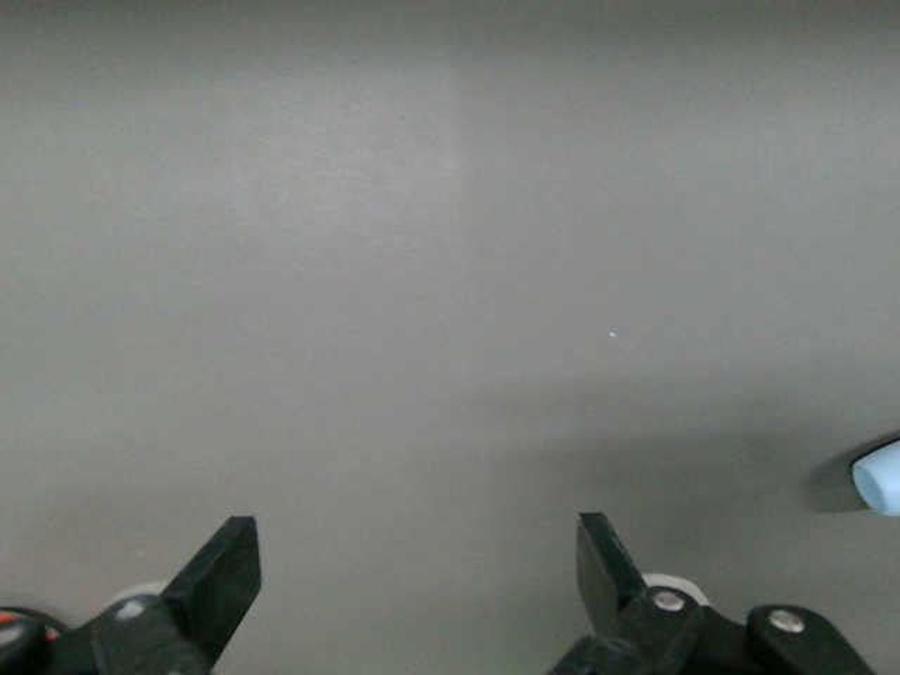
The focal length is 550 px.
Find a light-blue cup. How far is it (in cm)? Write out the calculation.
Position in the image: (876, 471)
Edge pixels: (876, 452), (876, 509)
Size in pixels = 509 − 452 = 57 px
Actual size ≈ 5.6 cm
Distance = focal length × actual size ÷ size in pixels = 550 × 5.6 ÷ 57 = 54.0 cm
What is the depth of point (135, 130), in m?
0.516
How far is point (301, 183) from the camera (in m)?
0.520
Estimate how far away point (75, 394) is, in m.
0.559
